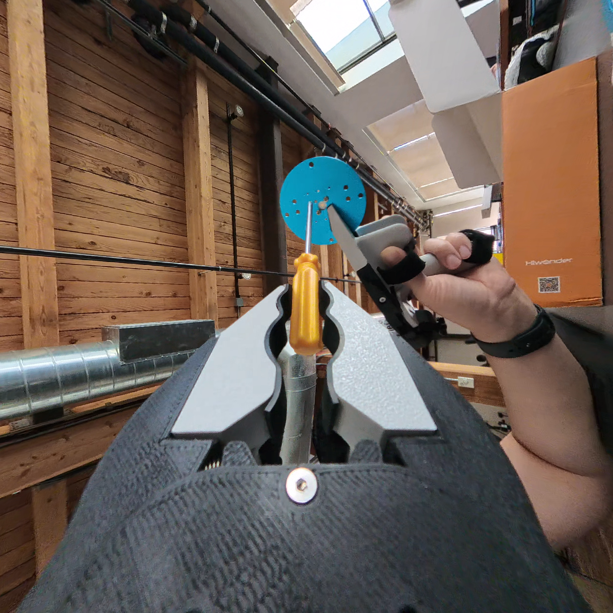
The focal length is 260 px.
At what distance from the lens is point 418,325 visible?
0.29 meters

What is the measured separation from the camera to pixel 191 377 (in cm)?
7.8

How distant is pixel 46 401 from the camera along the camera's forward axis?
1.39m

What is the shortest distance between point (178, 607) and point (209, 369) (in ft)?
0.17

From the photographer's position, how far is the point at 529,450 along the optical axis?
283 millimetres

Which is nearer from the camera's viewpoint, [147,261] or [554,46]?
[554,46]

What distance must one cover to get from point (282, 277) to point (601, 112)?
318.8cm

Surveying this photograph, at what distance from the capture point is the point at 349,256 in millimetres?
243

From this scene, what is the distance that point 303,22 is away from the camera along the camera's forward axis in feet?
10.59

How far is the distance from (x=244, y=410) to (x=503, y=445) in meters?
0.37

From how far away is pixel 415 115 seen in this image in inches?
181.32

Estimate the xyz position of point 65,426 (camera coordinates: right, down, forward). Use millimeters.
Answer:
(-1477, 734, 1574)

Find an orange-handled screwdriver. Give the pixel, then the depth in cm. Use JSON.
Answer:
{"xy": [305, 311], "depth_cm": 13.3}

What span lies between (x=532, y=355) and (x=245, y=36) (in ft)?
14.85

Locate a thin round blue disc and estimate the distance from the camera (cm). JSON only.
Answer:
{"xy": [323, 199], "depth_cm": 23.7}

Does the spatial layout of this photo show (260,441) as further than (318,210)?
No

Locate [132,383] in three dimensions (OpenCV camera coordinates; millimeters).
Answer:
(-1156, 512, 1714)

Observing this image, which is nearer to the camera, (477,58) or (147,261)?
(477,58)

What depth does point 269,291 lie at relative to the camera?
3.53m
